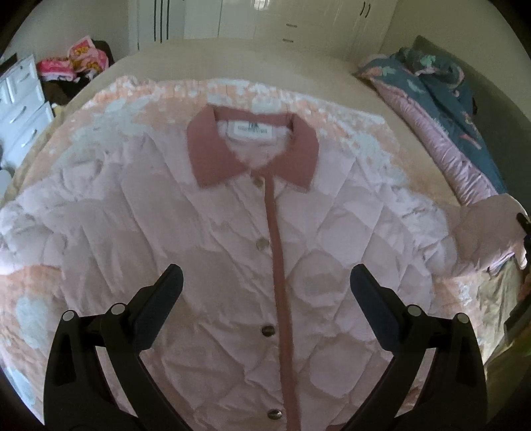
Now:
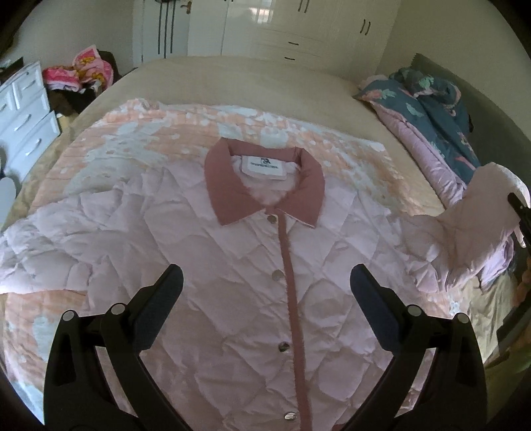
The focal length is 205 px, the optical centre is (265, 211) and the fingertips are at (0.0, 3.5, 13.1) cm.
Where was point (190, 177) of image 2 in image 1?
[172, 143]
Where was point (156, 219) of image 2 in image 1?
[133, 186]
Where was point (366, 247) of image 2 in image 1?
[368, 215]
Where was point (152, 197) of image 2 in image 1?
[131, 164]
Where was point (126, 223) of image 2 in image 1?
[103, 191]
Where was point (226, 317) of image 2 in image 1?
[200, 291]
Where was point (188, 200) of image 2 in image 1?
[168, 165]
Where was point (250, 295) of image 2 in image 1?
[230, 266]
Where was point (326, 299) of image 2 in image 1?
[319, 274]
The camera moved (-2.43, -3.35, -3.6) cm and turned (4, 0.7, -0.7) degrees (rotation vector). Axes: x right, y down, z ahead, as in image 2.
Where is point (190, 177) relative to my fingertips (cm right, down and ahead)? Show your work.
Match in image 1: (172, 143)
Lens distortion: too large to triangulate
Depth ≈ 33.9 cm
Right of the camera ≈ -13.1 cm
Down from the camera ≈ -6.0 cm
From the fingertips = (right, down, depth) - fingertips = (-13.1, -6.0, 33.9) - (0.0, 3.5, 13.1) = (-13.1, -9.5, 20.8) cm
Between the fingers? no
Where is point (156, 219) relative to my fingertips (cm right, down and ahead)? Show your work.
Match in image 1: (133, 186)
Lens distortion: too large to triangulate
Depth ≈ 27.9 cm
Right of the camera ≈ -16.6 cm
Down from the camera ≈ 1.3 cm
From the fingertips = (right, down, depth) - fingertips = (-16.6, 1.3, 27.9) - (0.0, 3.5, 13.1) = (-16.6, -2.2, 14.8) cm
Between the fingers? no
